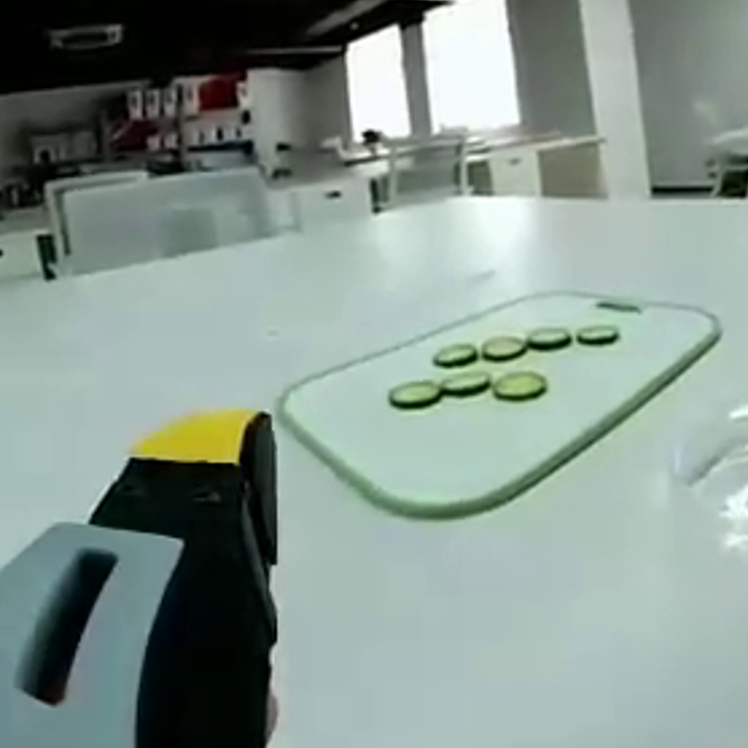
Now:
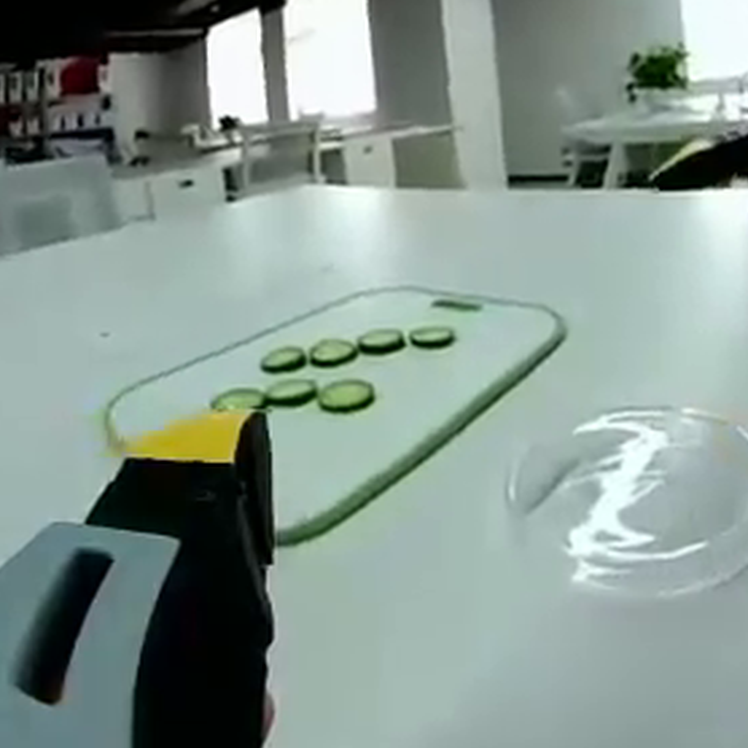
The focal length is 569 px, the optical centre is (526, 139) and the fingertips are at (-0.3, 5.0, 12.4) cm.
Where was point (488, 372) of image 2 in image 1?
[651, 366]
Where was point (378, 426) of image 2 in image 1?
[546, 413]
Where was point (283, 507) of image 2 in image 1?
[450, 486]
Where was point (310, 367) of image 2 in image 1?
[482, 361]
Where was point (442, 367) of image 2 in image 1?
[608, 361]
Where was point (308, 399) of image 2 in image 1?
[481, 389]
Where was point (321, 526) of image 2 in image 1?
[489, 502]
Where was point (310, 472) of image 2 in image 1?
[482, 455]
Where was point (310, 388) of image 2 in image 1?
[485, 380]
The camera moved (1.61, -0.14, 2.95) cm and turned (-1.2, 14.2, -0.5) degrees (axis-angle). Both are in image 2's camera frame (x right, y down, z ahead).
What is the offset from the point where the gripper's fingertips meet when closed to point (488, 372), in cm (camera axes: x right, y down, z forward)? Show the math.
Match in image 1: (651, 366)
Lens distortion: too large to triangulate
Depth ≈ 31.9 cm
Right of the camera ≈ -2.3 cm
Down from the camera ≈ 13.9 cm
Offset = (right, down, depth) - fingertips = (-2.3, 13.9, 31.9) - (-0.3, 5.0, 12.4) = (-2.0, 8.9, 19.5) cm
Would the fingertips close on that exact spot? no
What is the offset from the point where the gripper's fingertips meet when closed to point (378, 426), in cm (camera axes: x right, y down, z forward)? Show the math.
Match in image 1: (546, 413)
Lens distortion: too large to triangulate
Depth ≈ 26.2 cm
Right of the camera ≈ -7.7 cm
Down from the camera ≈ 14.9 cm
Offset = (right, down, depth) - fingertips = (-7.7, 14.9, 26.2) - (-0.3, 5.0, 12.4) = (-7.4, 9.9, 13.8) cm
Would the fingertips close on that exact spot? no
